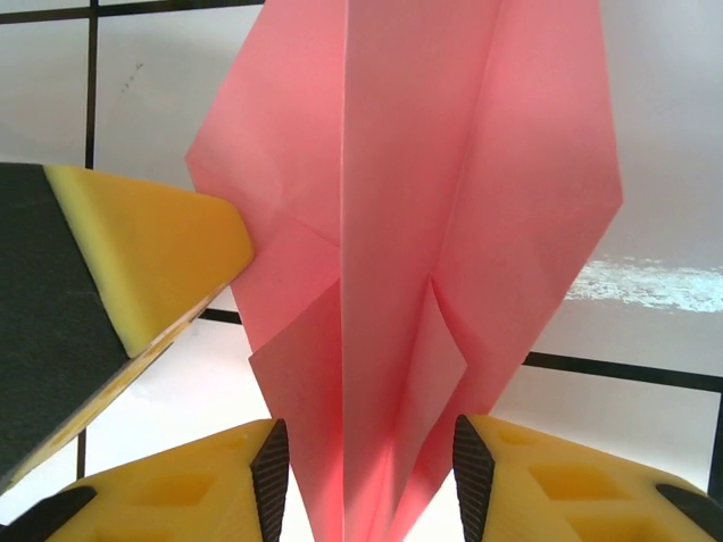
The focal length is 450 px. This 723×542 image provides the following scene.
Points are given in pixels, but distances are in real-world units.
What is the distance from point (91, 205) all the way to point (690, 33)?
0.136 metres

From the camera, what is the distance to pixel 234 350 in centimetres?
14.6

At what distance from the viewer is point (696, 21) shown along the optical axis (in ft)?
0.350

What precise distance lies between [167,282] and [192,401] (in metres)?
0.083

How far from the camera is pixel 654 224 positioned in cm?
11.1

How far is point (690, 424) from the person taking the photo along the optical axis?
111 millimetres

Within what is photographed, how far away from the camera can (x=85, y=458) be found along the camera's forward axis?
0.547 feet

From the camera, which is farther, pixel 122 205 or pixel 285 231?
pixel 285 231

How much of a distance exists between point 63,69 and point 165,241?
122mm

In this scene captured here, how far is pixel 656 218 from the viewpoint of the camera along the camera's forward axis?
111 mm

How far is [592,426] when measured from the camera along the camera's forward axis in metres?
0.117

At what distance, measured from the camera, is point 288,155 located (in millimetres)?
123

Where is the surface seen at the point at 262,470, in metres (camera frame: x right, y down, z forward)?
(-0.017, 0.035, 0.077)

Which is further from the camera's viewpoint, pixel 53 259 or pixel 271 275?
pixel 271 275

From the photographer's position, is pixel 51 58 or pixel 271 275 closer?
pixel 271 275

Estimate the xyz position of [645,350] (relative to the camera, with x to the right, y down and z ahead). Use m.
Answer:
(0.072, 0.020, 0.113)

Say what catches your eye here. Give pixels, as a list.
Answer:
- paper plane [453,191]

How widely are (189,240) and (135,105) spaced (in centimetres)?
8.9
